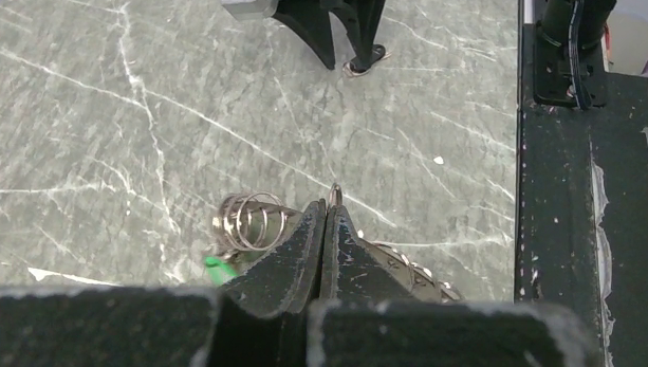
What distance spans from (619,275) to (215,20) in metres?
0.520

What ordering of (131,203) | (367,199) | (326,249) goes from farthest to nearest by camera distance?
(131,203)
(367,199)
(326,249)

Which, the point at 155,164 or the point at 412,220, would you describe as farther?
the point at 155,164

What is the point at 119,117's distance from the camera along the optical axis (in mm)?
517

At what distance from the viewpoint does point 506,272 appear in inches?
14.89

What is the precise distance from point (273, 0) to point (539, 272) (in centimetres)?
31.1

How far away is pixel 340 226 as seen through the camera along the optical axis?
4.72 inches

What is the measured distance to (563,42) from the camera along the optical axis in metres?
0.461

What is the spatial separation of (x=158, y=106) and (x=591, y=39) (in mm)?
472

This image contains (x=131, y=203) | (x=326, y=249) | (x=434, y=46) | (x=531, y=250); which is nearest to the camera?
(x=326, y=249)

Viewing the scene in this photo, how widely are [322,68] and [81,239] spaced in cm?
30.1

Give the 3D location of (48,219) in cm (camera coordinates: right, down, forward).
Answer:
(-27.1, 3.5, 46.3)

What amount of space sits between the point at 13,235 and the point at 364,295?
0.491m

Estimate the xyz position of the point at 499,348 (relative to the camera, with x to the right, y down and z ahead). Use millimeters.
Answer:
(12, 11, 31)

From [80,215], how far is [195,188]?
114 millimetres

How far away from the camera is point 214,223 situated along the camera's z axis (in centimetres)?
43.4

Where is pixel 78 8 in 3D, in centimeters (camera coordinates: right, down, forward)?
(-33.3, -23.8, 62.4)

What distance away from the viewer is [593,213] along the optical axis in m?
0.388

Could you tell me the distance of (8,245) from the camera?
0.454 m

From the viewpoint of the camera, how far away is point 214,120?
1.633 ft

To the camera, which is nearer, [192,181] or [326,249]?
[326,249]

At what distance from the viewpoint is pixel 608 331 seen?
1.113 ft

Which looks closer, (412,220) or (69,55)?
(412,220)
